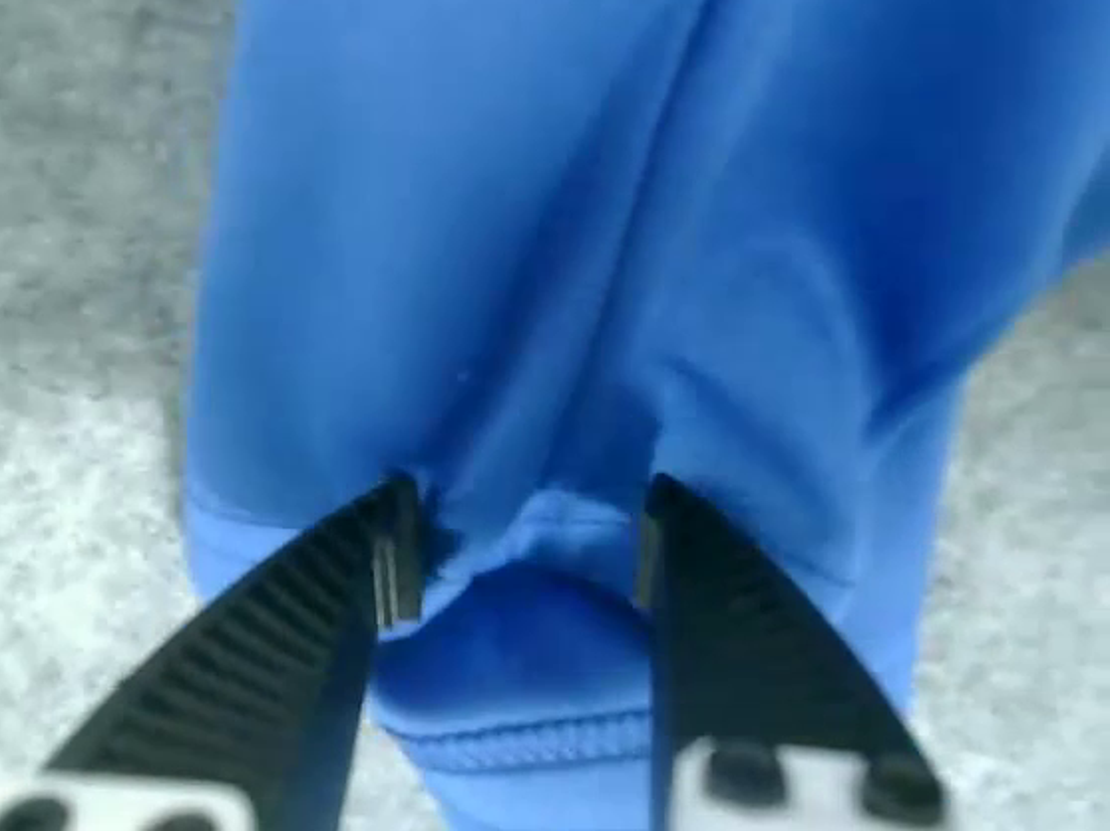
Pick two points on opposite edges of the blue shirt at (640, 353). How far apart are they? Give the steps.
Actual size ≈ 11.7 cm
Endpoints: (191, 353), (979, 353)
Size in pixels = 979 − 191 = 788 px
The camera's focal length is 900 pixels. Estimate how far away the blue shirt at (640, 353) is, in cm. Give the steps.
Depth = focal length × actual size ÷ size in pixels = 900 × 11.7 ÷ 788 = 13.4 cm
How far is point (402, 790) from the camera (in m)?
0.175
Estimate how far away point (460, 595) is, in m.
0.145
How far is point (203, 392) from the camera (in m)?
0.144
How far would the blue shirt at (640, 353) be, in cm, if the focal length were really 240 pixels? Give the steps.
Depth = focal length × actual size ÷ size in pixels = 240 × 11.7 ÷ 788 = 3.6 cm
